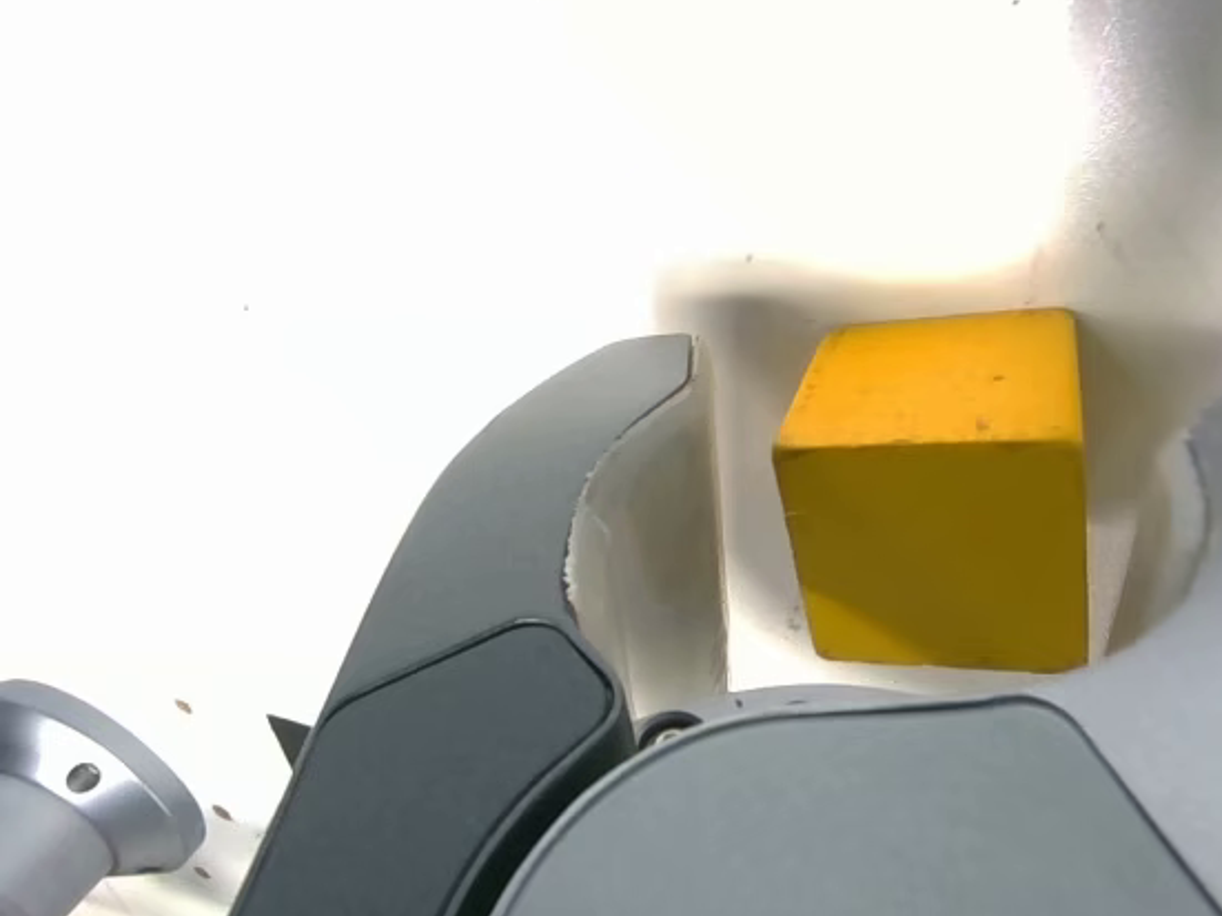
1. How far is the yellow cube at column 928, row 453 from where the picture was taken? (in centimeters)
11.3 centimeters
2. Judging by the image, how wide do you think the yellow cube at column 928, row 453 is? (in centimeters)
3.9 centimeters
